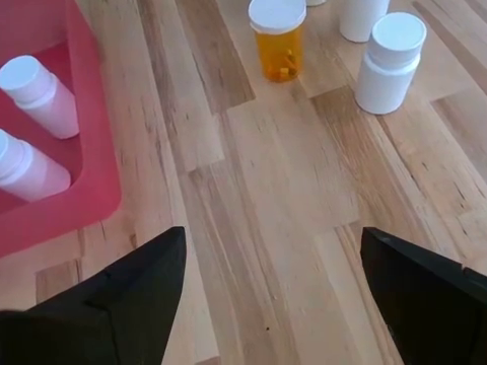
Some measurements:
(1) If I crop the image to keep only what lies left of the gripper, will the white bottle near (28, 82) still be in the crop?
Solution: yes
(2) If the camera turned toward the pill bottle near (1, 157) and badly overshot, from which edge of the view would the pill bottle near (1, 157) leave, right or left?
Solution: right
